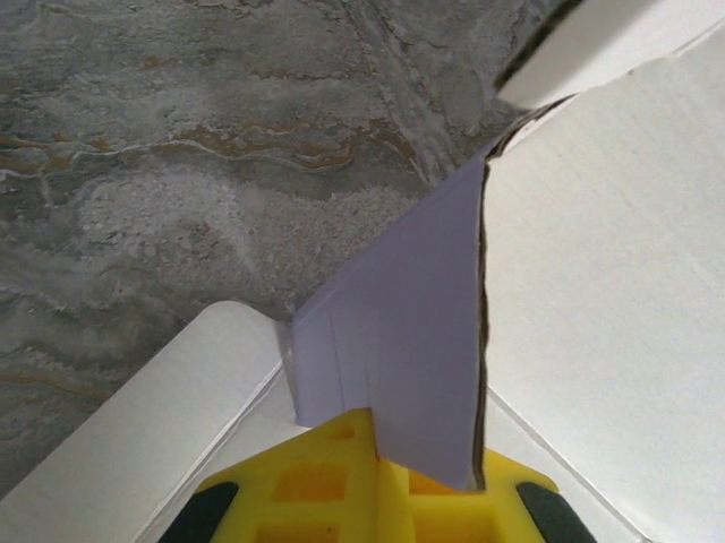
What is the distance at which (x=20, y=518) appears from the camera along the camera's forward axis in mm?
123

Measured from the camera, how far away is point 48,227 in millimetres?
150

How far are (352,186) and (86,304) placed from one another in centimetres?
12.6

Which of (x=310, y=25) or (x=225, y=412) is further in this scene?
(x=310, y=25)

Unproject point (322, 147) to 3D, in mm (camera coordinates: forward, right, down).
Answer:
(220, -23, -62)

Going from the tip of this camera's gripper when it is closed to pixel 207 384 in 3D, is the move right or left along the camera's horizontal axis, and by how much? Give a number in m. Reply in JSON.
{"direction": "left", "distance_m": 0.058}

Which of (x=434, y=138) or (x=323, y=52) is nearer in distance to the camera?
(x=323, y=52)

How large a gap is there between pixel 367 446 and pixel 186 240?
0.13 metres

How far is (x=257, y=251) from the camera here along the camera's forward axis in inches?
7.27

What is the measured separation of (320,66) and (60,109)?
126 mm

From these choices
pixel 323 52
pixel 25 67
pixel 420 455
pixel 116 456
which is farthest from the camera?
pixel 323 52

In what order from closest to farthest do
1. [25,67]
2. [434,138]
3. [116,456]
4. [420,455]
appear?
[420,455], [116,456], [25,67], [434,138]

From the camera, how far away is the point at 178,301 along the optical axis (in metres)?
0.16

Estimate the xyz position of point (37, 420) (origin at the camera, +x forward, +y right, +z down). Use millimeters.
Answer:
(132, -99, 44)

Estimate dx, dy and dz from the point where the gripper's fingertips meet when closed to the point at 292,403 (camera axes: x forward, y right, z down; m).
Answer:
(0.076, -0.030, 0.015)

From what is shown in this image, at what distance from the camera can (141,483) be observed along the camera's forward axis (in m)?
0.14

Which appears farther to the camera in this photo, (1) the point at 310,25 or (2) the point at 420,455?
(1) the point at 310,25

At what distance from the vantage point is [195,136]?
0.19 m

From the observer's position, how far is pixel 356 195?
0.22 meters

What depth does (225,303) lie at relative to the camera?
6.71 inches

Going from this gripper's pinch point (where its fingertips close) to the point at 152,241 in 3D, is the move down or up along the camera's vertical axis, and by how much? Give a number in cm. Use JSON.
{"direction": "up", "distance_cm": 4.6}

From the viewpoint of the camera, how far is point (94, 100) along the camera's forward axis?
173 millimetres

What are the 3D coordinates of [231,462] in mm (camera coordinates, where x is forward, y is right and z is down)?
(153, -47, 66)

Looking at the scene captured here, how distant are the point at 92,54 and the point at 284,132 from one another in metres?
0.08

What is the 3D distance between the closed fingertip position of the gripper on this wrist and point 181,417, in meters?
0.09

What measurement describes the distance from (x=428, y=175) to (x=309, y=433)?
0.640 ft

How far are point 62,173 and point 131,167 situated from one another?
0.02 metres
